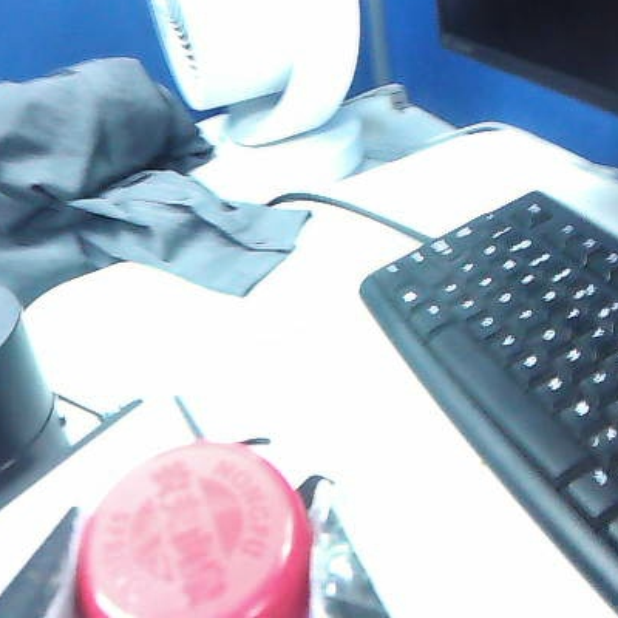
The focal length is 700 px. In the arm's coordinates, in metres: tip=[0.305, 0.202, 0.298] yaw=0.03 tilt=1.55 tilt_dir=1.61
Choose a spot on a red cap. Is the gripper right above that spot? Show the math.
Red cap: pixel (203, 533)
Where the gripper would land: (199, 518)
Offset right in the image ≈ 0.002 m
Offset up in the image ≈ -0.005 m
Image right, in the arm's axes = (cos(yaw), sin(yaw)) = (cos(0.03), sin(0.03)) = (1.000, 0.030)
Image up, in the arm's axes = (-sin(yaw), cos(yaw)) = (-0.030, 1.000)
Move = offset right × image right + offset up × image up = 0.002 × (1.000, 0.030) + (-0.005) × (-0.030, 1.000) = (0.002, -0.005) m
Target = tip + move = (0.305, 0.202) + (0.002, -0.005) = (0.307, 0.197) m
Distance to move = √(0.002² + (-0.005)²) = 0.005 m
Lined up (within 0.02 m)? 0.005 < 0.02, so yes
